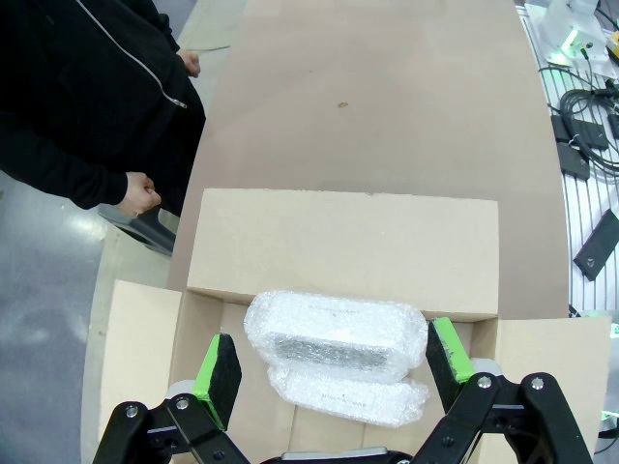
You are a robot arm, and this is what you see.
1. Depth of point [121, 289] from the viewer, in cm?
41.2 cm.
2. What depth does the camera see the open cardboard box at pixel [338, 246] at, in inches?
Somewhere near 14.2 in.
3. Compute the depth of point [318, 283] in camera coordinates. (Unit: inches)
About 14.1 in from the camera.
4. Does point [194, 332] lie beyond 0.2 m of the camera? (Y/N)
Y
